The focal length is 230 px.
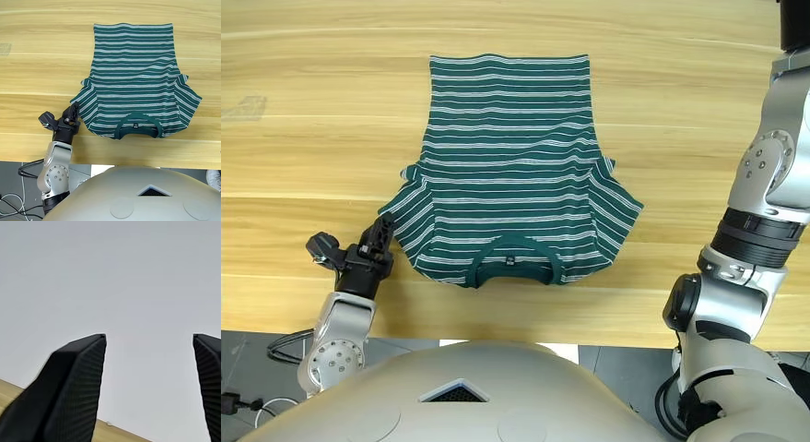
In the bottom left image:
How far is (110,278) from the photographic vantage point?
785 mm

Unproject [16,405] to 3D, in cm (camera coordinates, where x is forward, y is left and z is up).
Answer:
(6.5, 2.4, -1.9)

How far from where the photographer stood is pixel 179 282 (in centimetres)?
68.0

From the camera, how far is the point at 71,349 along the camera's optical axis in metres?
0.078

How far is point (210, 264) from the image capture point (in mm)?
638

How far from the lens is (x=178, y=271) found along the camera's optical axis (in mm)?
681

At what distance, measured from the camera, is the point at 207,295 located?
2.111 feet

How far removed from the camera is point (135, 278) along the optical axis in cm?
74.5

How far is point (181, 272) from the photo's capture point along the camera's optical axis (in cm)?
67.7

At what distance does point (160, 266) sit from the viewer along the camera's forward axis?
70.7 centimetres
